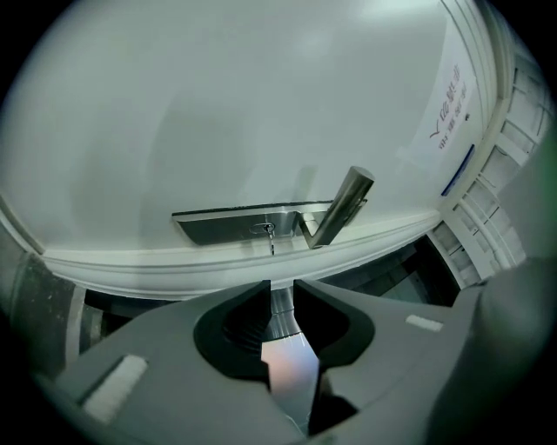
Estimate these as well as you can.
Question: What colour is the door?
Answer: The door is white.

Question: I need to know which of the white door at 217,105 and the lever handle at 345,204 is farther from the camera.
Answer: The lever handle is more distant.

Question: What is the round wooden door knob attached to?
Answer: The door has a metal lever handle, not a round wooden knob, and it is attached to a metal plate.

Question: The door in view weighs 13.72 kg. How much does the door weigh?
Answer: 13.72 kg

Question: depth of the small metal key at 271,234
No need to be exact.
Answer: The small metal key at 271,234 sits about 22 cm away.

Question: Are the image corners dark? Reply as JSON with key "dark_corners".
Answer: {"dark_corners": true}

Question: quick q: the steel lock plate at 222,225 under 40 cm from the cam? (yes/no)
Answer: Yes.

